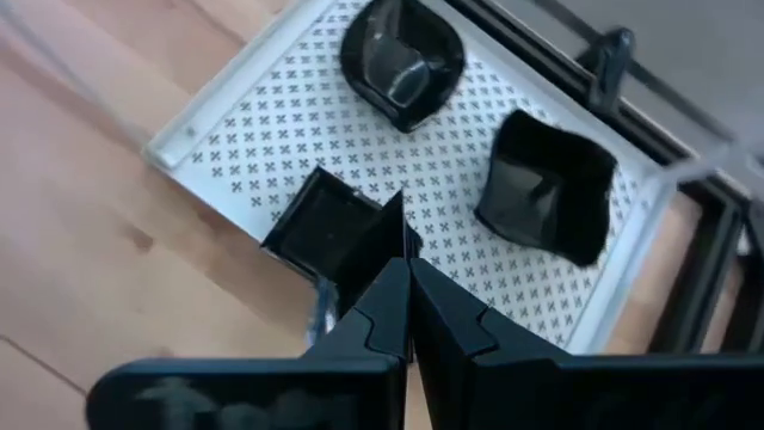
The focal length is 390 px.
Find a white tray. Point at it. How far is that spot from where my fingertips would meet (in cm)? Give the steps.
Where the fingertips would meet: at (417, 279), depth ≈ 10.9 cm
White tray: at (277, 120), depth ≈ 26.9 cm
Ahead = object depth - fingertip depth = 26.9 - 10.9 = 16.0 cm
Right of the fingertips ≈ -8.1 cm
Down from the fingertips ≈ -8.3 cm
Total distance = sqrt(ahead^2 + right^2 + down^2) = sqrt(16.0^2 + (-8.1)^2 + (-8.3)^2) = 19.8 cm
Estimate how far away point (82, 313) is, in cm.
22.3
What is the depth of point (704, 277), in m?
0.287
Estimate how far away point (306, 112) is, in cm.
27.4
